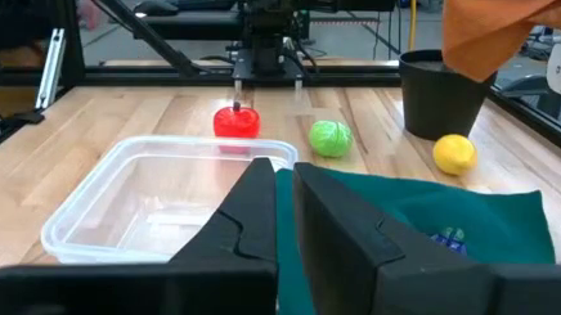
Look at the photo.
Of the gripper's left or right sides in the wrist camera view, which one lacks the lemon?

left

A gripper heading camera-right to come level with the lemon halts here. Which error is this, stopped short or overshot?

stopped short

